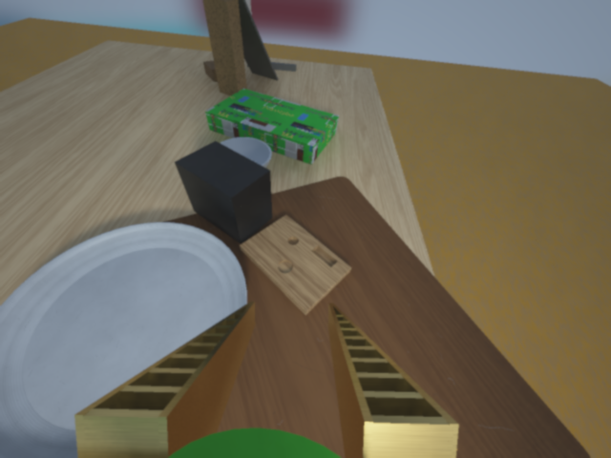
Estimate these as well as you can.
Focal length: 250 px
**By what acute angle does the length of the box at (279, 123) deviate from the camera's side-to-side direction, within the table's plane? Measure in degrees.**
25

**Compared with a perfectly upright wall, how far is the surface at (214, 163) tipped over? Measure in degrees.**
90

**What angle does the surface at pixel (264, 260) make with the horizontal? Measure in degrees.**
1

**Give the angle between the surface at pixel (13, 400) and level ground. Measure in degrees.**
22

